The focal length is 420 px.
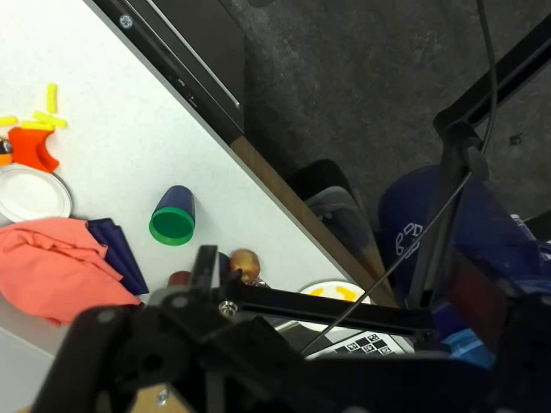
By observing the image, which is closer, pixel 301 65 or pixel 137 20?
pixel 137 20

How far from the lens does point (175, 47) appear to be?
28.42 inches

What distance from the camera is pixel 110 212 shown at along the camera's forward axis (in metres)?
0.804

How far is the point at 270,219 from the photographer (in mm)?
827

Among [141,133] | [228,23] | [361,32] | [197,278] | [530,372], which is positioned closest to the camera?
[530,372]

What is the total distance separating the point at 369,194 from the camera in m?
1.913

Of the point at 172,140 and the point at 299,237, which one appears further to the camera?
the point at 299,237

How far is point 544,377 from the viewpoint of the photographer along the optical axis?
8.4 cm

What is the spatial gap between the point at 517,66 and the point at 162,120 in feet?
1.672

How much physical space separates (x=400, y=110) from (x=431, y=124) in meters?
0.148

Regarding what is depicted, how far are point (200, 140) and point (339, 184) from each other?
38.72 inches

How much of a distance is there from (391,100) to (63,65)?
4.205ft

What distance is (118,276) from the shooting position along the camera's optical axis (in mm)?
863

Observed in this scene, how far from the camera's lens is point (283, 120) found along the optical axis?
1668 mm

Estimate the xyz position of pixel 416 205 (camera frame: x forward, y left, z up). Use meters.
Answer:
(1.672, -0.543, 0.006)

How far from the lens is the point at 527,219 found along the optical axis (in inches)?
79.29

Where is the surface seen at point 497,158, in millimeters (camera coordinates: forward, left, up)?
(1818, -920, 202)

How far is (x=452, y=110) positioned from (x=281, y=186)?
0.558 metres

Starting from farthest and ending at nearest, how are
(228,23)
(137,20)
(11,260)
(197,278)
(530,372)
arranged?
(228,23) → (11,260) → (137,20) → (197,278) → (530,372)

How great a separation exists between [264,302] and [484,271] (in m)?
0.328

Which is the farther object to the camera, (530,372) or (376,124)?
(376,124)

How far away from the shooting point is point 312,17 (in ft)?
4.715

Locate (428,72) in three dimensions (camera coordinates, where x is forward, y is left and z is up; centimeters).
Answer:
(157.6, -55.4, 48.8)
